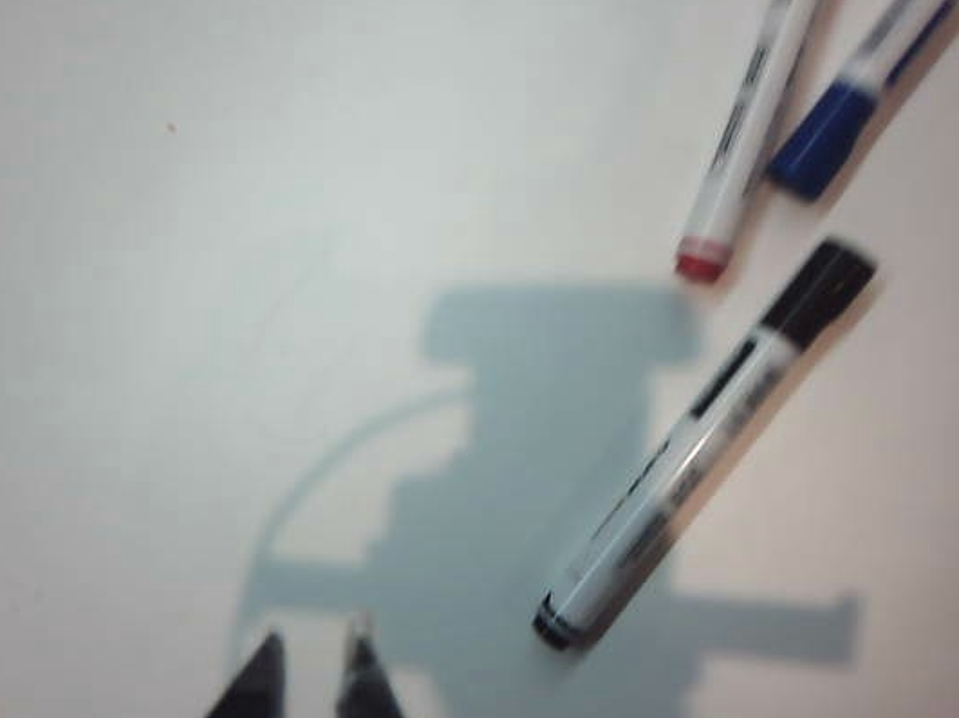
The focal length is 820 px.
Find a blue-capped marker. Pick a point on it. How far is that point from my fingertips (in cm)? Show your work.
Where the fingertips would meet: pixel (316, 667), depth ≈ 9.5 cm
Blue-capped marker: pixel (820, 147), depth ≈ 23.4 cm
Forward = object depth − fingertip depth = 23.4 − 9.5 = 13.9 cm
Right of the fingertips ≈ 13.0 cm
Down from the fingertips ≈ -9.3 cm
Straight-line distance = √(forward² + right² + down²) = √(13.9² + 13.0² + (-9.3)²) = 21.2 cm
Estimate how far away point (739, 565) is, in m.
0.247
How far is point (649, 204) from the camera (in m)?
0.262
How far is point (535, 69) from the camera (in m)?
0.277
